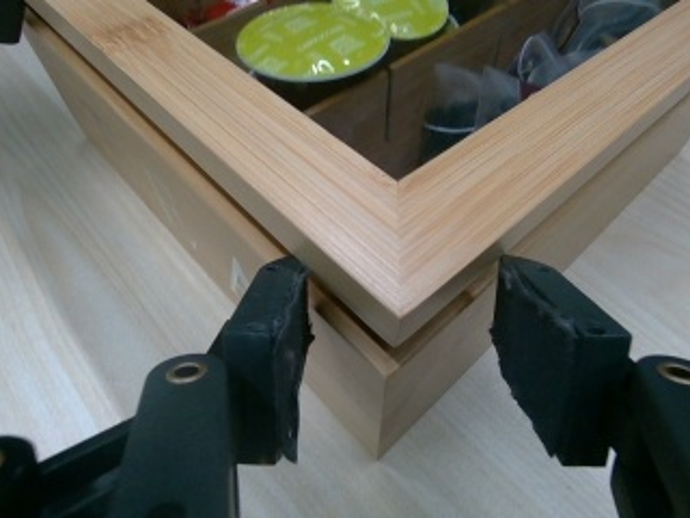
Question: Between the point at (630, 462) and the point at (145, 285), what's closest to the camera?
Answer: The point at (630, 462).

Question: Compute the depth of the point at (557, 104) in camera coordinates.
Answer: 116 millimetres.

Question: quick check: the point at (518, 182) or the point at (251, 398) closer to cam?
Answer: The point at (251, 398).

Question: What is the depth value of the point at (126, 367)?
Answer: 181 millimetres.

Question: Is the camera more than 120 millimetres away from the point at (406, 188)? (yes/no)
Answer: No.

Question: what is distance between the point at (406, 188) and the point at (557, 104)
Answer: 54 millimetres.

